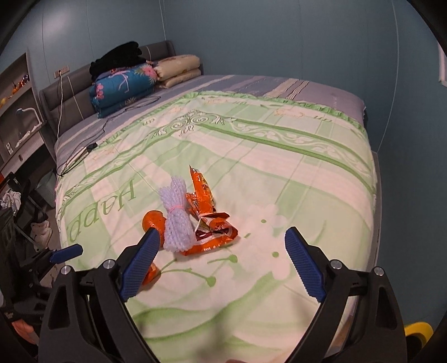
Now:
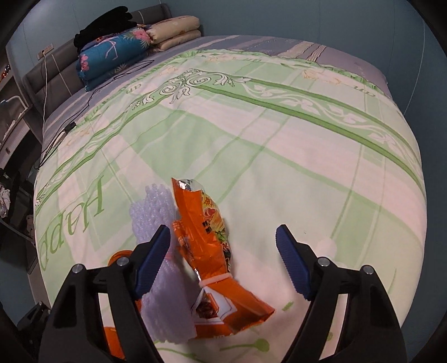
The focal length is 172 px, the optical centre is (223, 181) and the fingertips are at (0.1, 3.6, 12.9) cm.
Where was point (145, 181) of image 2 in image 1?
[165, 180]
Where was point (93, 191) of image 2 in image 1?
[125, 188]
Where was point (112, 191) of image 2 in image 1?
[141, 187]
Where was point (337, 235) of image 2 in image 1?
[278, 202]
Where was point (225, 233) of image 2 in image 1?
[213, 203]
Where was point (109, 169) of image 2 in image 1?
[138, 175]
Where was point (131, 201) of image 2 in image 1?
[156, 191]
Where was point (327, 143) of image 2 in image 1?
[278, 156]
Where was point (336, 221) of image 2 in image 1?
[278, 195]
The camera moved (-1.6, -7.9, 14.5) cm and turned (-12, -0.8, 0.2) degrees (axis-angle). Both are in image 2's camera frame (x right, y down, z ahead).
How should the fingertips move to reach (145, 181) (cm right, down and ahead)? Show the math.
Match in image 1: (165, 180)
Lens distortion: small
With the camera's turn undone = (165, 180) rotated by (12, 0.8, -0.2) degrees = (166, 144)
Shift in y = 144 - 181 = -37 px
Pixels from centre = 144 - 181 = -37 px
Depth = (focal length * move down - pixels from centre * move ahead) / shift = (172 * (-7.9) - (-37) * 14.5) / (-37) = (-1358.8 - (-536.5)) / (-37) = -822.3 / (-37) = 22.2 cm
Right of the camera: about -10.9 cm
Down from the camera: about -0.1 cm
Offset = (right, down, depth) - fingertips = (-10.9, -0.1, 22.2) - (0.1, 3.6, 12.9) = (-11.0, -3.7, 9.3) cm
Between the fingers? no
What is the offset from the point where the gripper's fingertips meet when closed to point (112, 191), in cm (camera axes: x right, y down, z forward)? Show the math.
Match in image 1: (141, 187)
Lens distortion: noticeable, but triangulation still works here
With the camera's turn undone = (141, 187) rotated by (12, 0.8, -0.2) degrees = (143, 151)
Shift in y = 151 - 191 = -40 px
Pixels from centre = 151 - 181 = -30 px
Depth = (focal length * move down - pixels from centre * move ahead) / shift = (172 * (-7.9) - (-30) * 14.5) / (-40) = (-1358.8 - (-435)) / (-40) = -923.8 / (-40) = 23.1 cm
Right of the camera: about -17.6 cm
Down from the camera: about 1.6 cm
Offset = (right, down, depth) - fingertips = (-17.6, 1.6, 23.1) - (0.1, 3.6, 12.9) = (-17.7, -2.0, 10.2) cm
Between the fingers? no
